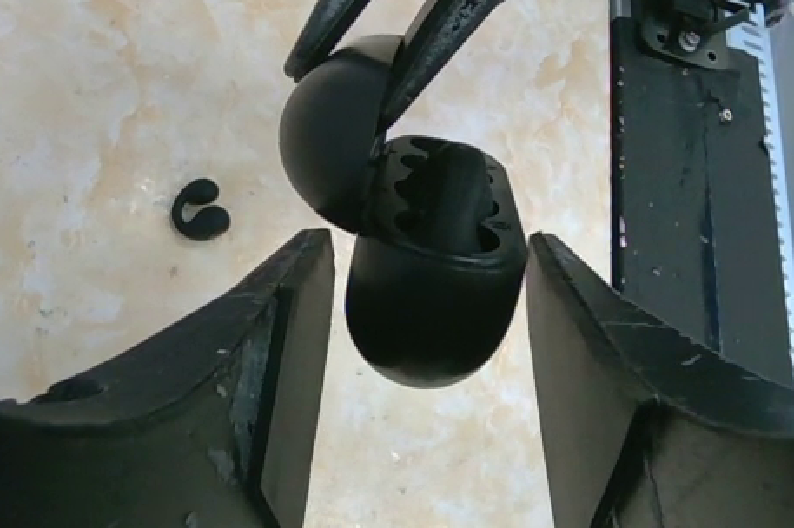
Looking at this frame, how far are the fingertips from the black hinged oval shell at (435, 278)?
0.055 meters
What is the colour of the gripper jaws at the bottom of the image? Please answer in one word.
Black
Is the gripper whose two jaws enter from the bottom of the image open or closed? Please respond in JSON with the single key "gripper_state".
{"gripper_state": "open"}
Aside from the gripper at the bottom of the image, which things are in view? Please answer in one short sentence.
A hinged oval case with its lid raised, a small C-shaped object, a second pair of gripper fingers, a mottled surface and some mechanical equipment are in view.
